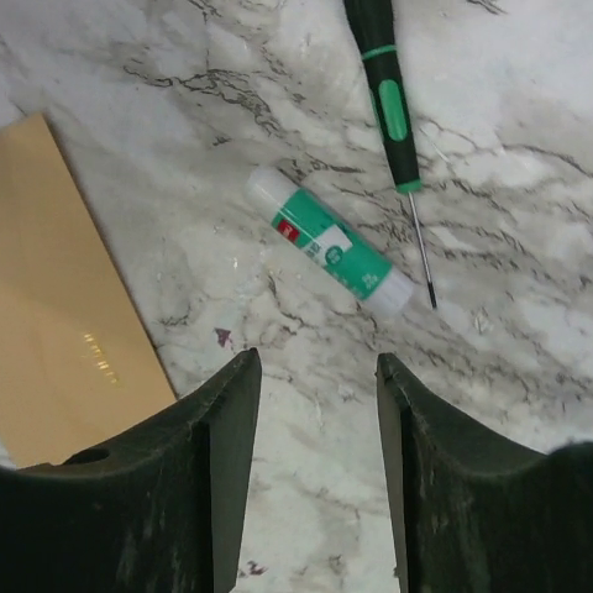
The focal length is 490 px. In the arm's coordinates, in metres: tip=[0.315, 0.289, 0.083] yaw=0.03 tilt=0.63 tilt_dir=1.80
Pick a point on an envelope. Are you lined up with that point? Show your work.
Envelope: pixel (40, 326)
Going straight down, the gripper lands at: (344, 307)
Error right in the image ≈ -0.147 m
Error up in the image ≈ -0.012 m
Image right, in the arm's axes = (cos(yaw), sin(yaw)) = (cos(0.03), sin(0.03)) = (1.000, 0.030)
Image up, in the arm's axes = (-sin(yaw), cos(yaw)) = (-0.030, 1.000)
Move = error right * image right + error up * image up = -0.147 * (1.000, 0.030) + (-0.012) * (-0.030, 1.000) = (-0.147, -0.016) m
Goal = tip + move = (0.315, 0.289) + (-0.147, -0.016) = (0.168, 0.273) m
Length of the move = sqrt((-0.147)^2 + (-0.016)^2) = 0.148 m
Lined up (within 0.02 m)? 0.148 >= 0.02, so no
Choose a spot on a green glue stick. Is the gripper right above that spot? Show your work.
Green glue stick: pixel (295, 213)
Going straight down, the gripper lands at: (344, 307)
Error right in the image ≈ -0.015 m
Error up in the image ≈ 0.042 m
Image right, in the arm's axes = (cos(yaw), sin(yaw)) = (cos(0.03), sin(0.03)) = (1.000, 0.030)
Image up, in the arm's axes = (-sin(yaw), cos(yaw)) = (-0.030, 1.000)
Move = error right * image right + error up * image up = -0.015 * (1.000, 0.030) + 0.042 * (-0.030, 1.000) = (-0.016, 0.042) m
Goal = tip + move = (0.315, 0.289) + (-0.016, 0.042) = (0.299, 0.331) m
Length of the move = sqrt((-0.016)^2 + 0.042^2) = 0.045 m
Lined up (within 0.02 m)? 0.045 >= 0.02, so no
